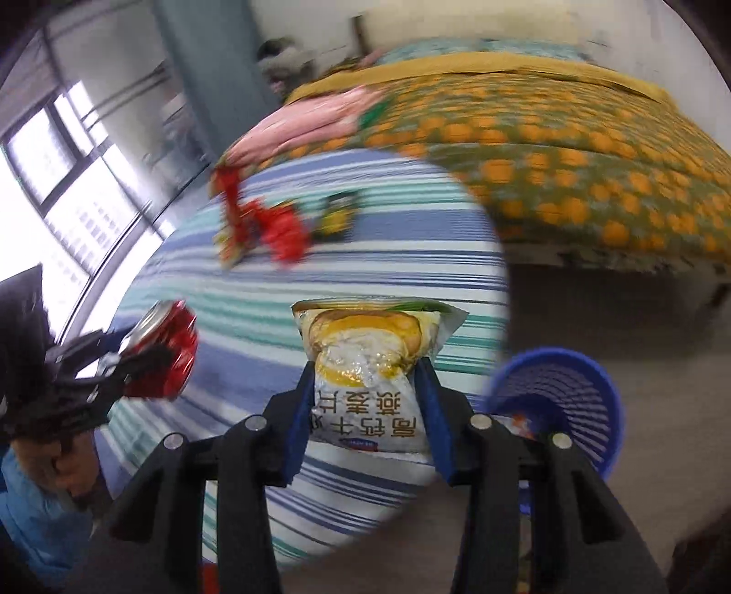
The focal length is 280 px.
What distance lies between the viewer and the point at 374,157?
43.2cm

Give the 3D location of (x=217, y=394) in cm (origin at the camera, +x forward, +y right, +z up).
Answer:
(23.3, -14.2, -8.8)

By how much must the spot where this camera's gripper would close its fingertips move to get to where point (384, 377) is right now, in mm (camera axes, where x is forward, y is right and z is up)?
(-30, 6, 9)

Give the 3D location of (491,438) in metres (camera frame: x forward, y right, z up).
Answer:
(0.066, 0.035, -0.038)

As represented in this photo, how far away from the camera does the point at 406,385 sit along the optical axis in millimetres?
99

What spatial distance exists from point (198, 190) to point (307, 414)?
2.131 meters

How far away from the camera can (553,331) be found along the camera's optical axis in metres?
0.605

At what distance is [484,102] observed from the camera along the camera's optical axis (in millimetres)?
478

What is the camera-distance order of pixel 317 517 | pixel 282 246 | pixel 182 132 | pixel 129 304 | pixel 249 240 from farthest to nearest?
pixel 182 132 > pixel 129 304 > pixel 249 240 > pixel 282 246 > pixel 317 517

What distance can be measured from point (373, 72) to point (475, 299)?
1137mm

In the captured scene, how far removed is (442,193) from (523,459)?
0.320 meters

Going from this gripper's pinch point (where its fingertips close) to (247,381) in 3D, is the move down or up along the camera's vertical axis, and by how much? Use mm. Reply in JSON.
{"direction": "down", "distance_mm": 36}

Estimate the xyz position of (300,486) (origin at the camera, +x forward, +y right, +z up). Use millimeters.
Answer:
(165, -46, -132)

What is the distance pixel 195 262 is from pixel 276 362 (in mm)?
281

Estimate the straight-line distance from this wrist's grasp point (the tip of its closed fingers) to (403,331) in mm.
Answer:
31

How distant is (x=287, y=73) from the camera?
160.1 cm

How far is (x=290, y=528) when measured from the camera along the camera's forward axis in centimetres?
14.5

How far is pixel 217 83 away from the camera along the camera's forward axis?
3.911 ft

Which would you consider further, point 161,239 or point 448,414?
point 161,239

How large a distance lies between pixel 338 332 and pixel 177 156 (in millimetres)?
2963

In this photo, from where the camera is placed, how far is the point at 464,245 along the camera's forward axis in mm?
260

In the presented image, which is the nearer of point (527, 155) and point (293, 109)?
point (527, 155)

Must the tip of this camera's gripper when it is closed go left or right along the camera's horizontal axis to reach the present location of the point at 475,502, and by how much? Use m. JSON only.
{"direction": "right", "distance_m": 0.024}

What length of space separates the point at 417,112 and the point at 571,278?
625 millimetres

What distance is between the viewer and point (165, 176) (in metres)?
2.153

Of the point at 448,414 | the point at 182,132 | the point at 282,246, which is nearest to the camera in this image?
the point at 448,414

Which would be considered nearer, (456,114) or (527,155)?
(527,155)
